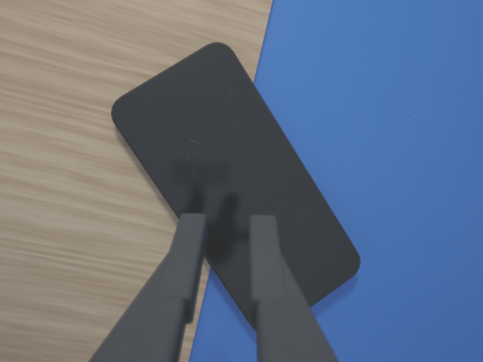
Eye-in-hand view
I'd like to know the vertical offset, gripper frame, from my fingers' line to the spot at pixel 219,4.
a. down: 0.073 meters b. up: 0.073 meters
-> b
If the hand keeps moving straight where it points, how far until the fingertips are level with the spot at pixel 219,4?
a. 0.109 meters b. 0.067 meters c. 0.041 meters d. 0.025 meters
-> a
what's the side-to-side gap from the fingers to the spot at pixel 219,4
Give it in m.
-> left: 0.009 meters
How far do I shift left or right to line up with the spot at pixel 11,62?
a. right: 0.117 meters b. left: 0.117 meters
-> b
Give me the in-plane correction for aiming the gripper at the spot at pixel 155,4.
a. left: 0.044 meters / up: 0.073 meters b. right: 0.044 meters / up: 0.073 meters c. left: 0.044 meters / down: 0.073 meters d. right: 0.044 meters / down: 0.073 meters
-> a
Tell me the along-axis distance from the gripper's tips to the phone.
a. 0.103 meters b. 0.059 meters c. 0.033 meters
-> b
How far must the end effector move forward until its tips are level with the spot at pixel 155,4?
a. 0.051 meters b. 0.104 meters c. 0.025 meters
-> b
Range to the spot at pixel 11,62?
a. 0.046 meters b. 0.024 meters c. 0.162 meters d. 0.086 meters
-> c
